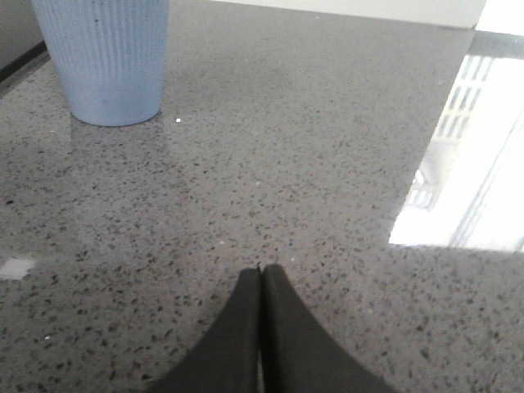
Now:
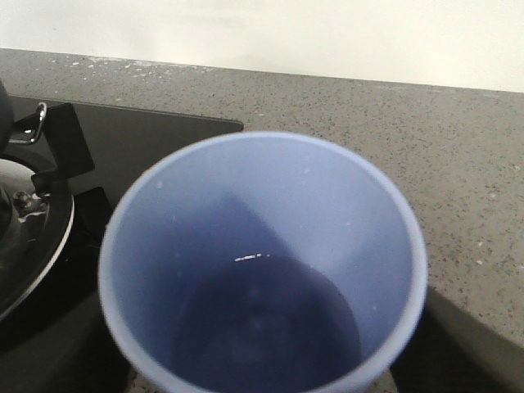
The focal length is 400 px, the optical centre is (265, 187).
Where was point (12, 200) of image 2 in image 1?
out of view
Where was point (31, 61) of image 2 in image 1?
out of view
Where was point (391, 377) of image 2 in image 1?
on the gripper
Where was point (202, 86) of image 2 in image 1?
out of view
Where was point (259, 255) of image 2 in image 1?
out of view
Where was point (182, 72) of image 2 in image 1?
out of view
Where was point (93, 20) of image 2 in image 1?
out of view
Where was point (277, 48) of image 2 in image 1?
out of view
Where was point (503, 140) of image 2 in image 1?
[282, 27]
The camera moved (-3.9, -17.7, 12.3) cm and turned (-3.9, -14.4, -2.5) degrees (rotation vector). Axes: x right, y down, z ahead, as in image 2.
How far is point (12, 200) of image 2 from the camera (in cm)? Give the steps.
Same point in image 1: out of view, so can't triangulate
Depth ~ 24.3 cm
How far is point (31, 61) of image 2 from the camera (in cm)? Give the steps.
Same point in image 1: out of view, so can't triangulate
Depth ~ 42.4 cm
